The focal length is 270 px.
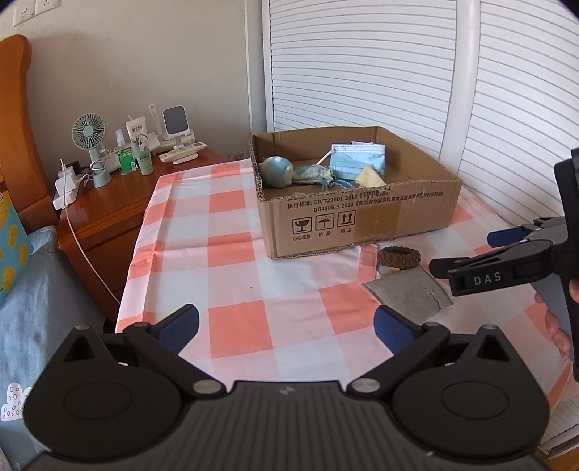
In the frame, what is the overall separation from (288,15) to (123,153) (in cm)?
69.6

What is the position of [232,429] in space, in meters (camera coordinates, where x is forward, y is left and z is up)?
(0.043, 0.011, -0.036)

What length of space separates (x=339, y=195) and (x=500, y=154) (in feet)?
1.305

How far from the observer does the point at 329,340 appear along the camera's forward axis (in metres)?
0.226

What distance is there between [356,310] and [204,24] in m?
1.019

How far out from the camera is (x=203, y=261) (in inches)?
11.94

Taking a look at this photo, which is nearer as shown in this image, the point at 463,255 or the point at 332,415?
the point at 332,415

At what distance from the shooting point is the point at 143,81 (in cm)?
69.7

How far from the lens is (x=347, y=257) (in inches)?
11.95

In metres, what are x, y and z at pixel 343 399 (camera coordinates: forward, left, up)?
(0.053, -0.013, -0.035)

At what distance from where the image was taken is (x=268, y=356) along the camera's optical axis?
0.708 feet

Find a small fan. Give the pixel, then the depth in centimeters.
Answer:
(89, 134), 54.1 centimeters

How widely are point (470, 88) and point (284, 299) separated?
512mm

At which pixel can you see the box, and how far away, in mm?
(362, 217), 287 mm

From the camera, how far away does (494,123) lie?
1.187ft

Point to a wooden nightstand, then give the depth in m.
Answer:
[119, 203], 0.534 m

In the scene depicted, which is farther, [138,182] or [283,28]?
[283,28]

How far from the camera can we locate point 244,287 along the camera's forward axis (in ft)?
0.906

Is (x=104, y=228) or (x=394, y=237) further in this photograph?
(x=104, y=228)

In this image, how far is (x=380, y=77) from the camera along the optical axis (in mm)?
562
